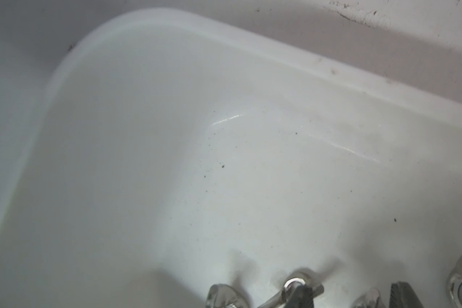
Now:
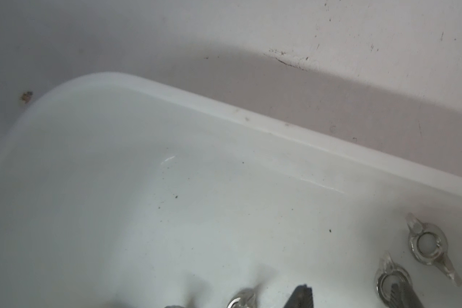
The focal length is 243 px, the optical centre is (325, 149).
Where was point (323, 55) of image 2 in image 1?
[395, 9]
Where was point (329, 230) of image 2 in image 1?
[396, 220]
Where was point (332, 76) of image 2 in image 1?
[406, 35]
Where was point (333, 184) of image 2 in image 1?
[401, 166]
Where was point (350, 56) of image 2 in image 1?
[431, 11]
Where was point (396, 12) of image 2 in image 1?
out of view
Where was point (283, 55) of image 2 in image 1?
[346, 8]
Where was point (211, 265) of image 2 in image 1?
[259, 244]
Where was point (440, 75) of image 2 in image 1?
out of view
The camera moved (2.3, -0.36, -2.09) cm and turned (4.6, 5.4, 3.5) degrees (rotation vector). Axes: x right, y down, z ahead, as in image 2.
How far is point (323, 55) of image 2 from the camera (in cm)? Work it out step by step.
Same point in image 1: (395, 9)
Lens distortion: small, but non-square pixels can throw off triangulation
Depth ~ 16.2 cm
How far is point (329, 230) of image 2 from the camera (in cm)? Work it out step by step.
Same point in image 1: (396, 220)
Lens distortion: small, but non-square pixels can throw off triangulation
Depth ~ 14.0 cm
